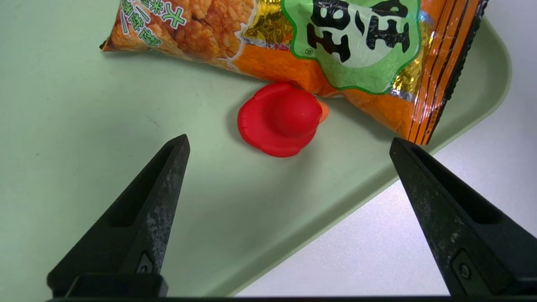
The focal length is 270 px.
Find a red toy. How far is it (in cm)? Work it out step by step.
Pixel: (276, 121)
Opposite edges: (248, 99), (312, 138)
Span in pixels = √((312 - 248)² + (138 - 99)²) = 75 px
True span ≈ 4.5 cm
Distance = focal length × true span / span in pixels = 270 × 4.5 / 75 = 16.2 cm
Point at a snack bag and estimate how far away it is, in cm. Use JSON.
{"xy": [268, 63], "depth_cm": 15.1}
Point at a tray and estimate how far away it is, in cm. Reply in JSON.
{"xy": [84, 125], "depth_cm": 18.1}
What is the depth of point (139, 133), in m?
0.182
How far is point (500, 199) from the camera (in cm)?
18.9
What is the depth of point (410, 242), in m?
0.188
